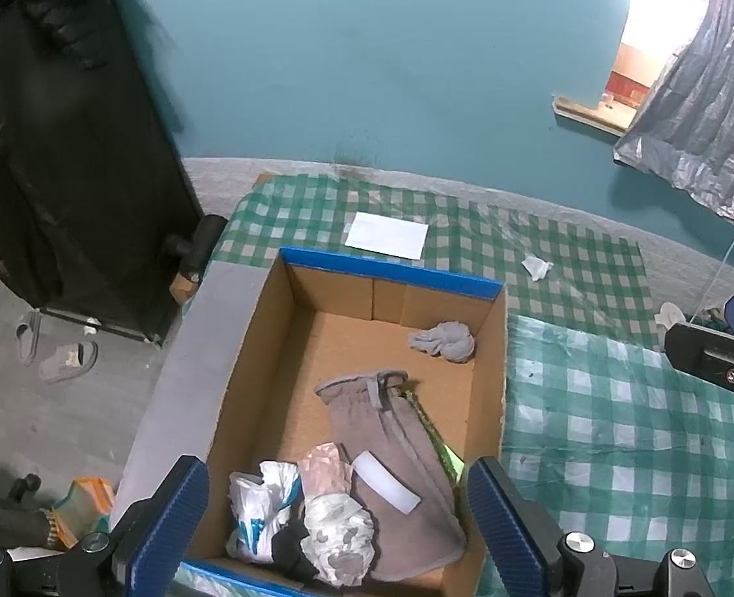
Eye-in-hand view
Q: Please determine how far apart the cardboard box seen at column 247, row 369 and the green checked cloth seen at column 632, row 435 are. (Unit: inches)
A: 17.9 inches.
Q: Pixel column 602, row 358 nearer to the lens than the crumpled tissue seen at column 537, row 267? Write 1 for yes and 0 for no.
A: 1
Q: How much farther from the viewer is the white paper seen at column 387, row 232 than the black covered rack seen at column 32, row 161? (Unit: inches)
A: 17.5 inches.
